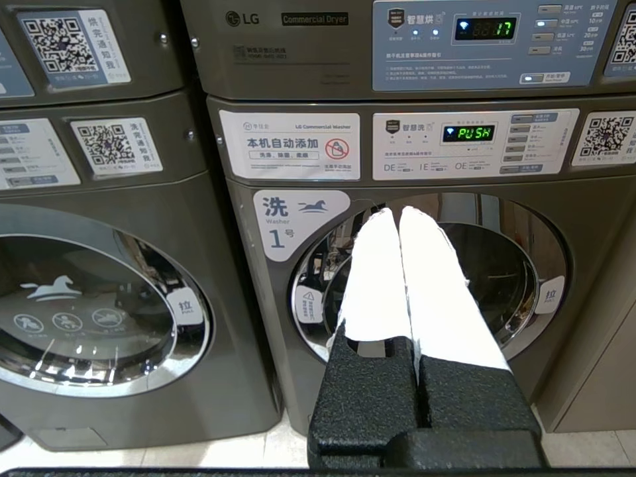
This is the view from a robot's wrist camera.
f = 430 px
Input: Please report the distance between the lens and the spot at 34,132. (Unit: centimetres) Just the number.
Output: 61.5
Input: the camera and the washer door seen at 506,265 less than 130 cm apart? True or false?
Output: True
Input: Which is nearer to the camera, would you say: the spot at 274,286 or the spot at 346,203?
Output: spot at 346,203
